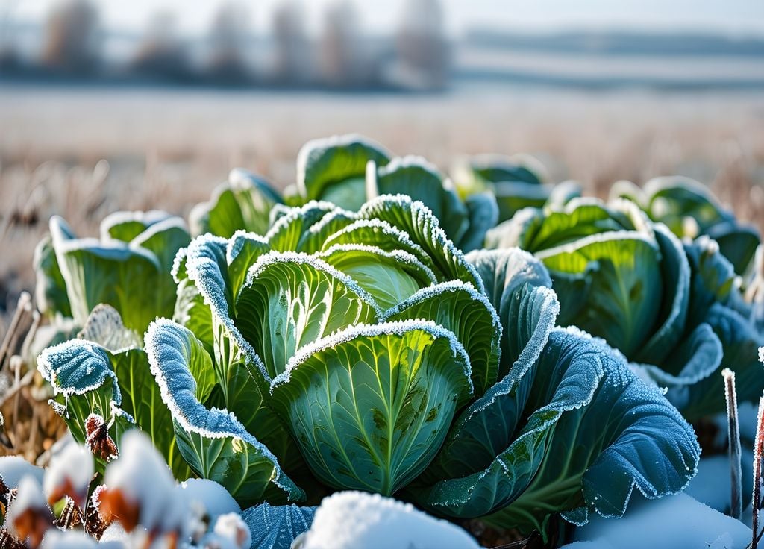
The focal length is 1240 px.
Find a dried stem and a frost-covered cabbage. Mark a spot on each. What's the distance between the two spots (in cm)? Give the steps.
Dried stem: pixel (733, 443), depth ≈ 87.3 cm
Frost-covered cabbage: pixel (382, 374), depth ≈ 80.4 cm
Offset in the image plane ≈ 25.4 cm
Depth offset = 87.3 - 80.4 = 6.9 cm
Straight-line distance = √(offset in the image plane² + depth offset²) = √(25.4² + 6.9²) = 26.3 cm
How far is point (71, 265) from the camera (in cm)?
107.7
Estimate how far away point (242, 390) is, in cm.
86.0
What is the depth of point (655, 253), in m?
1.09
